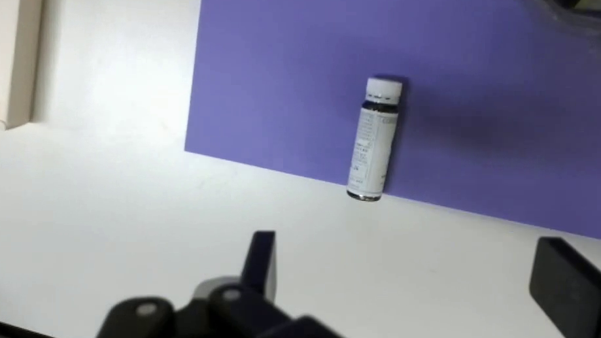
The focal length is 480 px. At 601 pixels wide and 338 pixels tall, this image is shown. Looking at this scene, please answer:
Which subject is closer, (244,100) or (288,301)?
(244,100)

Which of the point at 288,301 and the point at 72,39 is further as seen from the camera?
the point at 288,301

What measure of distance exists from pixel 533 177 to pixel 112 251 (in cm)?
31.0

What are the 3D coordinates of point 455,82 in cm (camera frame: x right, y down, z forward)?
(10.3, -5.7, 31.9)

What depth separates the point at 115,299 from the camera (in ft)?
1.21

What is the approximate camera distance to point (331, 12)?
0.31 m

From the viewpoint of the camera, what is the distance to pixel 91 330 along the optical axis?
0.38 m

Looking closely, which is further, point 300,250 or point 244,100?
point 300,250

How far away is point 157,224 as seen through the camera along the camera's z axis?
1.156ft

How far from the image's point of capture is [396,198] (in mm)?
342

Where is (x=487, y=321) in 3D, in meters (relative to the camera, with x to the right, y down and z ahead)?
(0.146, 0.119, 0.363)

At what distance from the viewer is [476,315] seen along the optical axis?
1.189 ft

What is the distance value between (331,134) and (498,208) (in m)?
0.13

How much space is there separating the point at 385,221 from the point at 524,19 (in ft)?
0.53

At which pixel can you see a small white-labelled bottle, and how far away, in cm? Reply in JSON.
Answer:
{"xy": [373, 146], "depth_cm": 31.2}

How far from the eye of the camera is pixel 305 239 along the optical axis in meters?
0.35

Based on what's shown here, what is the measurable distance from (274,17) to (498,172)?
0.18 m

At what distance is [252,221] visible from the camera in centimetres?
34.9
